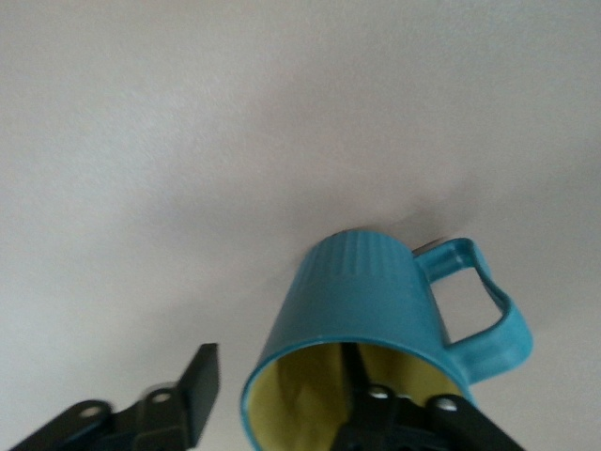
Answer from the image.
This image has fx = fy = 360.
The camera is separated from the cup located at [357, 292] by 147 mm.
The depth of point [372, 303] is 139 mm.
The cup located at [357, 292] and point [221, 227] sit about 103 mm from each other.
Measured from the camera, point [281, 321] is 152 mm away.
